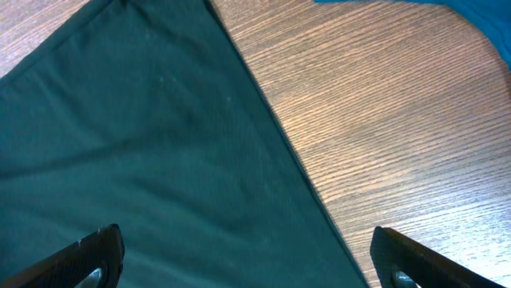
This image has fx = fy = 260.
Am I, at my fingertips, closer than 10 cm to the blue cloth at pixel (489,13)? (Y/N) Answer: N
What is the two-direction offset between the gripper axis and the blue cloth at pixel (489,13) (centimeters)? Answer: 16.4 right / 7.9 up
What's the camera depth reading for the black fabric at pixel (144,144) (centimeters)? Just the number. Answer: 25.1
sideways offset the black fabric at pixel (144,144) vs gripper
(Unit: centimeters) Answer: 10.6 left
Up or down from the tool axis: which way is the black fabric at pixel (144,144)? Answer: down
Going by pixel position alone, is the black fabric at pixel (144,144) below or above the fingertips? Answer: above
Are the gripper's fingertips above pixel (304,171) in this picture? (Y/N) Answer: N
